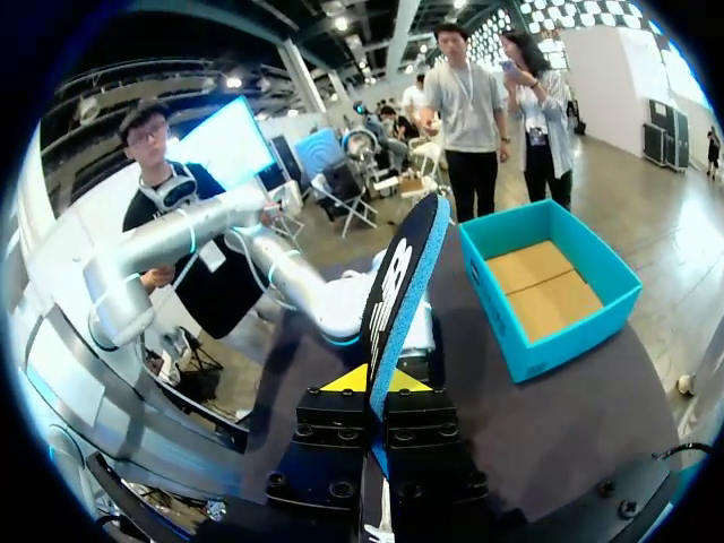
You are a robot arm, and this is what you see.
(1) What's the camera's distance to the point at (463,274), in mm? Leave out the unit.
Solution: 637
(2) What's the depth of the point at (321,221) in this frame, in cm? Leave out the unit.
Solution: 362
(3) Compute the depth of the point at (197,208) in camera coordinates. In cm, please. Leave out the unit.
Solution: 39
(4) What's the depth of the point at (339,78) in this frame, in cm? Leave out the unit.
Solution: 495
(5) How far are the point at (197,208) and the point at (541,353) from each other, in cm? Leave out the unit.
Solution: 70
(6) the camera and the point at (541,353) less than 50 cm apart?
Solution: yes
